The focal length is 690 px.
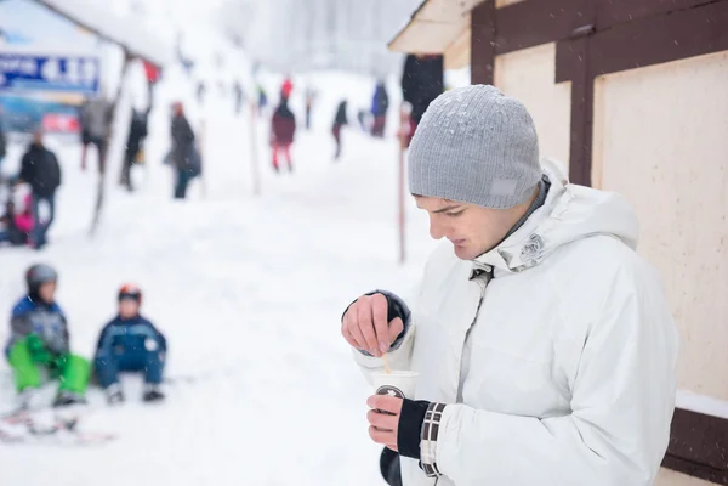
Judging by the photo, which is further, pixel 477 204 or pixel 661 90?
pixel 661 90

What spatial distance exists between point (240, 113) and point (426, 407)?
25.4 metres

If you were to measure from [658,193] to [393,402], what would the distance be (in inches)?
76.0

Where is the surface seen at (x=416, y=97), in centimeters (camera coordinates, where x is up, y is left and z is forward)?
(177, -65, 843)

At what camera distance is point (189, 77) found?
113 ft

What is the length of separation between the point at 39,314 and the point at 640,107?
4.71 metres

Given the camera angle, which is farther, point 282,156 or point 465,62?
point 282,156

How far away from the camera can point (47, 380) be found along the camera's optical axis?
559 cm

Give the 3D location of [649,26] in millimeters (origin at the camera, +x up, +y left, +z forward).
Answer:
(897, -1183, 2855)

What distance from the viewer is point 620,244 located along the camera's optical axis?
1.45 meters

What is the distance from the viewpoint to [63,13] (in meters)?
8.58

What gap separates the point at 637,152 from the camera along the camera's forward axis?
3.02 m

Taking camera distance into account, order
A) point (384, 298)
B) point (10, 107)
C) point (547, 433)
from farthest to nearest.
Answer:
point (10, 107) > point (384, 298) > point (547, 433)

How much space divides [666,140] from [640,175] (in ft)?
0.65

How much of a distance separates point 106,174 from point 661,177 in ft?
30.5

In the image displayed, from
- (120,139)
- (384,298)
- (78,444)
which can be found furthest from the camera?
(120,139)

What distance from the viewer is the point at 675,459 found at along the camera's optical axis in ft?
9.22

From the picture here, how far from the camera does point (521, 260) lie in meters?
1.50

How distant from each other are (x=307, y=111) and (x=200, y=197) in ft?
31.5

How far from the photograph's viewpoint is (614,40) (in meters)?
3.06

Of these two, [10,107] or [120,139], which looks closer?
[120,139]

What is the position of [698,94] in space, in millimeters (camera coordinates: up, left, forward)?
(584, -1314, 2711)

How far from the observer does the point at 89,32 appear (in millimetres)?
9070
